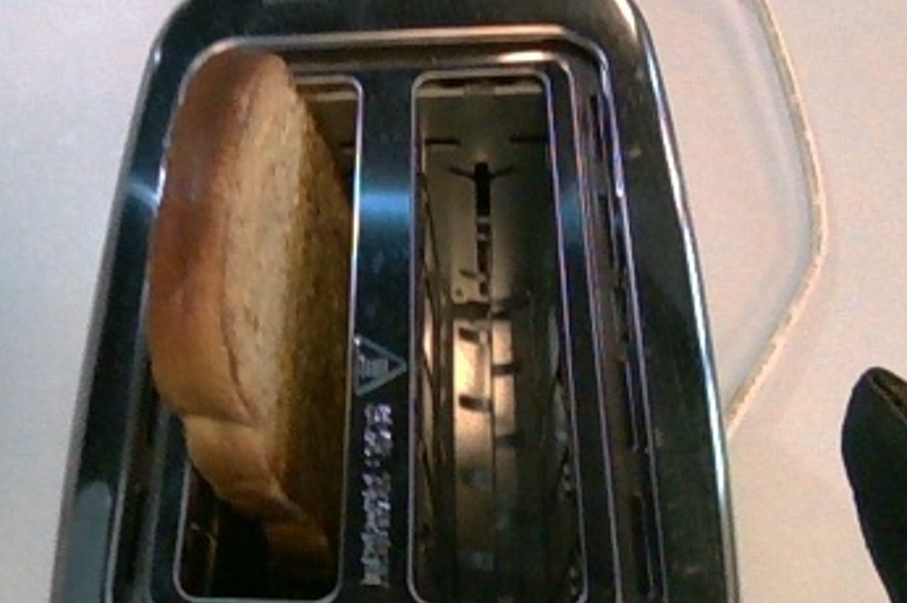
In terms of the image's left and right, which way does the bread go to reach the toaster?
Right
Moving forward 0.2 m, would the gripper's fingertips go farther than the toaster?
Yes
